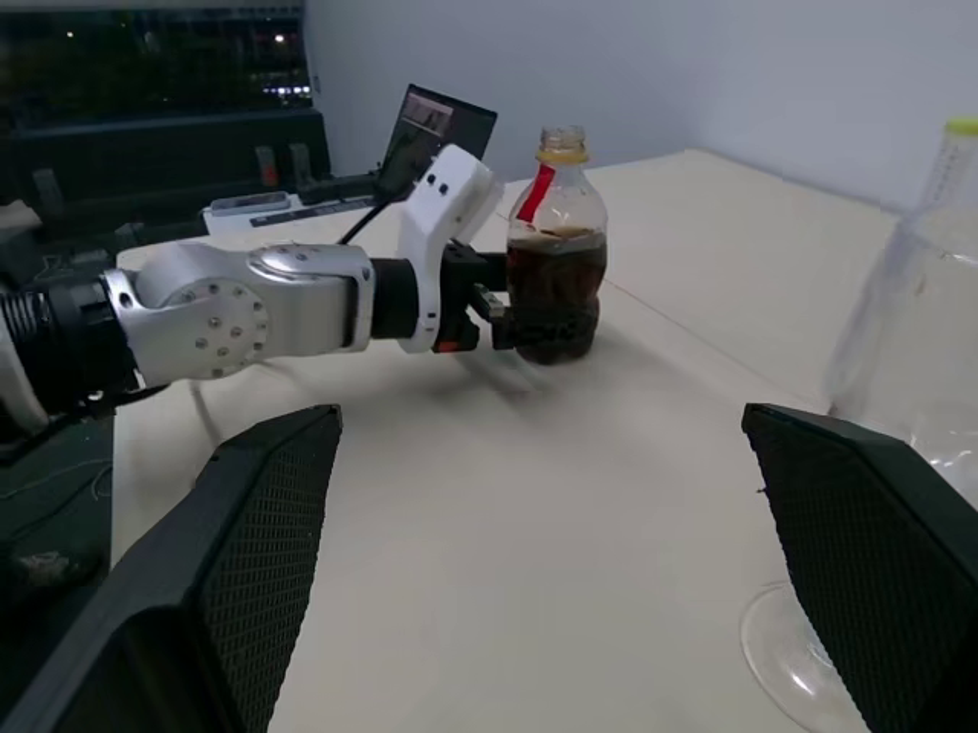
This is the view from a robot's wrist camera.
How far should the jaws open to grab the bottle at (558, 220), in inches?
~2.4in
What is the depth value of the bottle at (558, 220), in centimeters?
~35.8cm
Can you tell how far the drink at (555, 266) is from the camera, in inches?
~14.3in
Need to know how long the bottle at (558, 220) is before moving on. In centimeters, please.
~14.7cm
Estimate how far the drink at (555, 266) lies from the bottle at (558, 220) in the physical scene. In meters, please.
~0.027m
